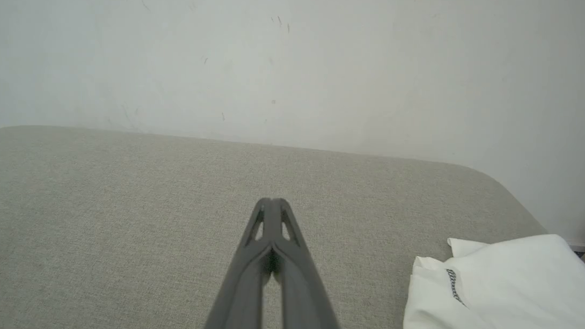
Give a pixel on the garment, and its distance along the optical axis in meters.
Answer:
(511, 302), 0.223 meters

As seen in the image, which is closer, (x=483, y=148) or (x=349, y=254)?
(x=349, y=254)

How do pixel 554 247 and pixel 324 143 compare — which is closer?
pixel 554 247

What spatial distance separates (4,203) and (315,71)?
1.823 ft

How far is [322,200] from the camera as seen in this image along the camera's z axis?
1.187 ft

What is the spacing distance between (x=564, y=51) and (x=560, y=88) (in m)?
0.076

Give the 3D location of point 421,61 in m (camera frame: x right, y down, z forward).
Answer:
(0.257, -0.204, 0.548)

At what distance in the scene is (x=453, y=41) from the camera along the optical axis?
1.720ft

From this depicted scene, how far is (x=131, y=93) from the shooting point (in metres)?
0.630

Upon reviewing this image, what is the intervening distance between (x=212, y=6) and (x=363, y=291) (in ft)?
1.823

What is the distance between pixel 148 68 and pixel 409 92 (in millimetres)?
585

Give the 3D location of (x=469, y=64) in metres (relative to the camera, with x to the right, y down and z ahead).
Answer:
(0.351, -0.198, 0.545)

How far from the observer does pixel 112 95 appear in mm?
636

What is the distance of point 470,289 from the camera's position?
230 mm

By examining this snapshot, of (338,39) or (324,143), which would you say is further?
(324,143)

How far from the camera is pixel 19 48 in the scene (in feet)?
1.928

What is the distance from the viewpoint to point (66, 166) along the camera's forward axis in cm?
38.0

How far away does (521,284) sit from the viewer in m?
0.236
